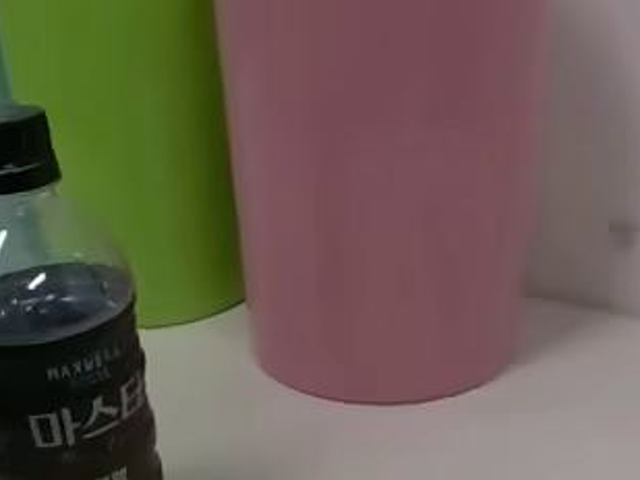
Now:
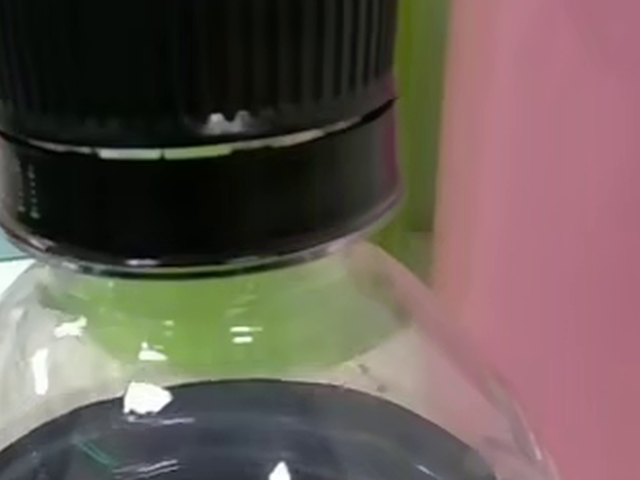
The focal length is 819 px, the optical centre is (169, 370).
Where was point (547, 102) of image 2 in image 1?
[262, 158]
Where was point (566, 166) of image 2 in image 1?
[275, 190]
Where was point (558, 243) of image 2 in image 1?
[280, 231]
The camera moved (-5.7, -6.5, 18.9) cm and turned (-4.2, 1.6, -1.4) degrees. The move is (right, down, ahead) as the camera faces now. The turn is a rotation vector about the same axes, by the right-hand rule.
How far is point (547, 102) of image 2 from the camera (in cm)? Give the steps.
Match in image 1: (262, 158)
Lens distortion: small
Corrected for the turn = (262, 158) rotated by (4.2, -1.6, 1.4) degrees = (247, 95)
Disparity in x = 247 - 547 = -300 px
Pixels from centre = 247 - 169 = 78 px
Depth = (focal length × move right - pixels from centre × move ahead) / disparity = (819 × (-5.7) - 78 × 18.9) / (-300) = (-4668.3 - 1474.2) / (-300) = -6142.5 / (-300) = 20.5 cm
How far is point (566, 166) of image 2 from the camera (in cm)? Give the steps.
Match in image 1: (275, 190)
Lens distortion: small
Corrected for the turn = (275, 190) rotated by (4.2, -1.6, 1.4) degrees = (259, 129)
Disparity in x = 259 - 566 = -307 px
Pixels from centre = 259 - 169 = 90 px
Depth = (focal length × move right - pixels from centre × move ahead) / disparity = (819 × (-5.7) - 90 × 18.9) / (-307) = (-4668.3 - 1701) / (-307) = -6369.3 / (-307) = 20.7 cm
